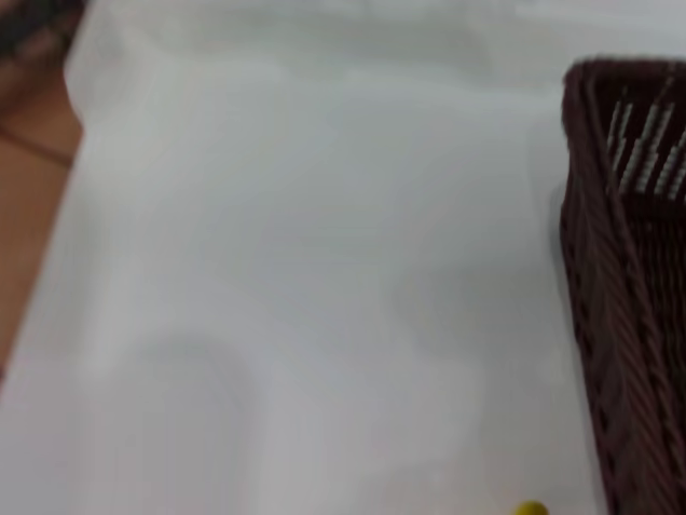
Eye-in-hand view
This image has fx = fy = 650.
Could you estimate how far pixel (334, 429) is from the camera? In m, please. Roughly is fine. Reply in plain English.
Roughly 0.35 m from the viewpoint.
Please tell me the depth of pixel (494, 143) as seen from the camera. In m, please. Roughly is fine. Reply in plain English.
It's roughly 0.51 m from the lens.
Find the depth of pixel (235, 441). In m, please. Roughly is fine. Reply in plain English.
Its depth is about 0.35 m.
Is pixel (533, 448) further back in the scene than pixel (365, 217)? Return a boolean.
false
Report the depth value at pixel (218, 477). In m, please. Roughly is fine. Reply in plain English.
Somewhere near 0.34 m.
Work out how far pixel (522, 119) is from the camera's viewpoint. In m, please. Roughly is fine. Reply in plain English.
The camera is 0.53 m from pixel (522, 119).
